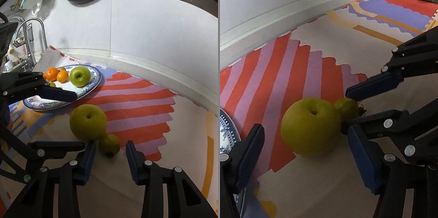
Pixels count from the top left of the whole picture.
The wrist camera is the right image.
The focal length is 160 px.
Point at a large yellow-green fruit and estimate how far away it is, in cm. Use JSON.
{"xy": [311, 126], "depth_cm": 11.0}
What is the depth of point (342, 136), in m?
0.14
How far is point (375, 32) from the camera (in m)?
0.27
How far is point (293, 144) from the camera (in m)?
0.11
